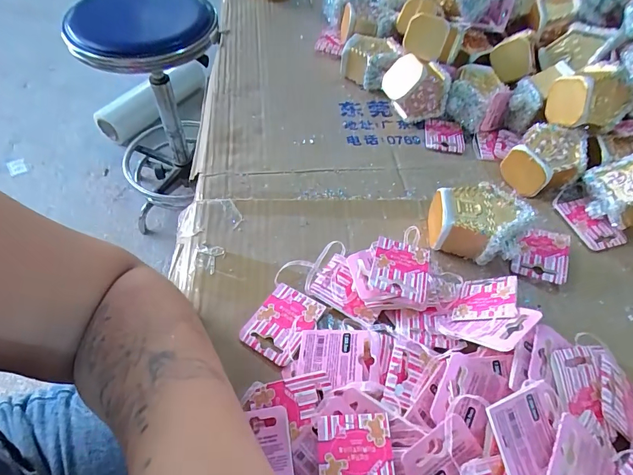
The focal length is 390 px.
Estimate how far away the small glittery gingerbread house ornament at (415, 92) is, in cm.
48.3
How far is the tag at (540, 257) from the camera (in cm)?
36.8
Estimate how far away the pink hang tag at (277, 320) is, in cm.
31.3
